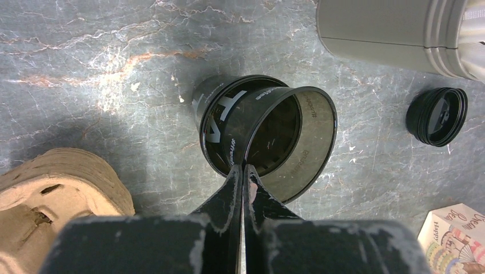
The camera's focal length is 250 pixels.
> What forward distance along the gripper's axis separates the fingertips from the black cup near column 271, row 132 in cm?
5.5 centimetres.
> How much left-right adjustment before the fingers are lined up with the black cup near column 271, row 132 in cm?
Right 2.4 centimetres.
